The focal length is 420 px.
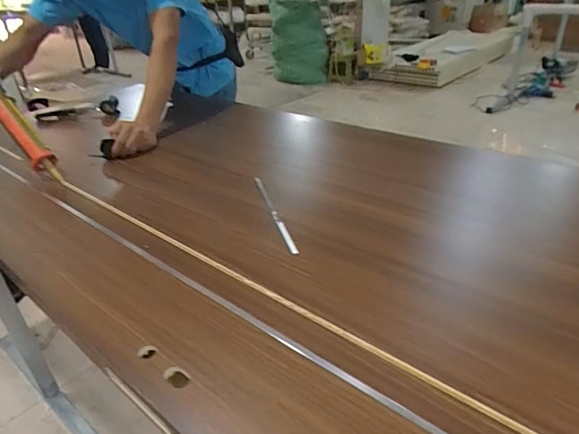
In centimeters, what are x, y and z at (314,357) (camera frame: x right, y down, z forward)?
(2.8, 15.7, 47.1)

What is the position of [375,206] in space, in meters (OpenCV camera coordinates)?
(0.158, -0.019, 0.772)

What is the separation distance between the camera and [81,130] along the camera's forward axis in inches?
50.26

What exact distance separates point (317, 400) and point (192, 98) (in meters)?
1.319

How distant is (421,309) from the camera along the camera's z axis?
0.529 metres

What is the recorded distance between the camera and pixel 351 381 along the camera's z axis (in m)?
0.444

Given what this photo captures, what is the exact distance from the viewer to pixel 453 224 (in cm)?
69.4

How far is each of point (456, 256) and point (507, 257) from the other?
6.6 cm

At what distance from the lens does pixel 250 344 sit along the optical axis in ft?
1.613

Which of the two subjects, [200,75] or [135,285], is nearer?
[135,285]

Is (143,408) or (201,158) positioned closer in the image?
(143,408)

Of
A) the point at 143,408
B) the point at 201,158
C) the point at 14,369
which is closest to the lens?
the point at 143,408

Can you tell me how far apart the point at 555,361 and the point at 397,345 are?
0.161 meters

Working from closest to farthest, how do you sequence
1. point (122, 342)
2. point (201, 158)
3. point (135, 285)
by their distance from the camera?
point (122, 342)
point (135, 285)
point (201, 158)

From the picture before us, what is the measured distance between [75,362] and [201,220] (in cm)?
107.0

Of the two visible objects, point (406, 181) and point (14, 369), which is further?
point (14, 369)

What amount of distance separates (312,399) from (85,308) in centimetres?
33.2

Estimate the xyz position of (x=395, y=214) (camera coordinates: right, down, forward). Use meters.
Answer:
(0.187, -0.005, 0.744)

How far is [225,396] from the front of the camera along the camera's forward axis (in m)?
0.433

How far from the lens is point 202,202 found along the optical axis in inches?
32.42

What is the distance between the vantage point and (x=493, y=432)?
0.390 meters

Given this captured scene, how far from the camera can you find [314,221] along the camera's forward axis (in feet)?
2.431

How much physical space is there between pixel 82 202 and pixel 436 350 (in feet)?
2.316
